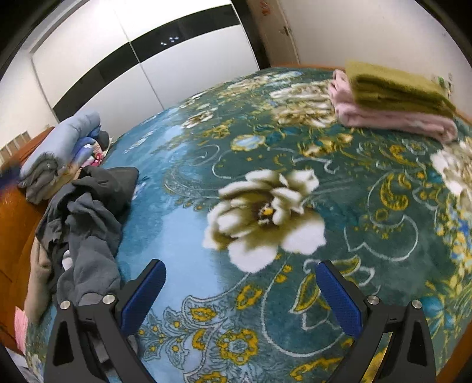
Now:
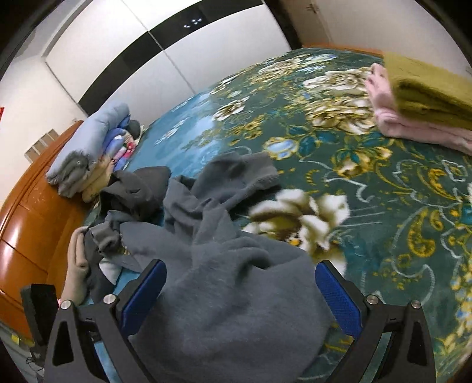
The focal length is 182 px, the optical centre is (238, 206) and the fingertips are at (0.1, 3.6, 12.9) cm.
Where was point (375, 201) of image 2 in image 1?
[342, 171]
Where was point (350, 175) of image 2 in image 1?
[316, 155]
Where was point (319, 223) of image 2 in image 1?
[291, 193]
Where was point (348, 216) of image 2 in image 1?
[319, 185]
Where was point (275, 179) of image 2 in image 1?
[244, 165]
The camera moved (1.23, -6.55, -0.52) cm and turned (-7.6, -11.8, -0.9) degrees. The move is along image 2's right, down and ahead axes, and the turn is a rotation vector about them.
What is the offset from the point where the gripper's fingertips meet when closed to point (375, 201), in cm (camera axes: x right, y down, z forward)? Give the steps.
Match in image 1: (342, 171)
Lens distortion: too large to triangulate
Depth ≈ 18.3 cm
Right of the camera ≈ 17.3 cm
Down from the camera ≈ -0.7 cm
From the fingertips = (right, down, depth) - fingertips = (17.3, -0.7, 18.3) - (0.1, 3.6, 12.9) = (17.2, -4.3, 5.4) cm
If I closed now, would that point be between the fingertips? no
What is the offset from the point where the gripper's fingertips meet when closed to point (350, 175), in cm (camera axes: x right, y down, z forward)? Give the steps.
Match in image 1: (316, 155)
Lens distortion: large, but it mostly cancels out here
Without the rotation = (316, 155) rotated by (7.6, 11.8, 0.9) degrees = (372, 121)
Disparity in y = 121 - 175 = -54 px
Pixels from centre = 121 - 206 = -85 px
Depth = (focal length × move down - pixels from centre × move ahead) / disparity = (182 × (-6.55) - (-85) × (-0.52)) / (-54) = (-1192.1 - 44.2) / (-54) = -1236.3 / (-54) = 22.9 cm
Right of the camera ≈ 16.7 cm
Down from the camera ≈ -4.6 cm
From the fingertips = (right, down, depth) - fingertips = (16.7, -4.6, 22.9) - (0.1, 3.6, 12.9) = (16.6, -8.2, 10.0) cm
If I closed now, would that point be between the fingertips? no
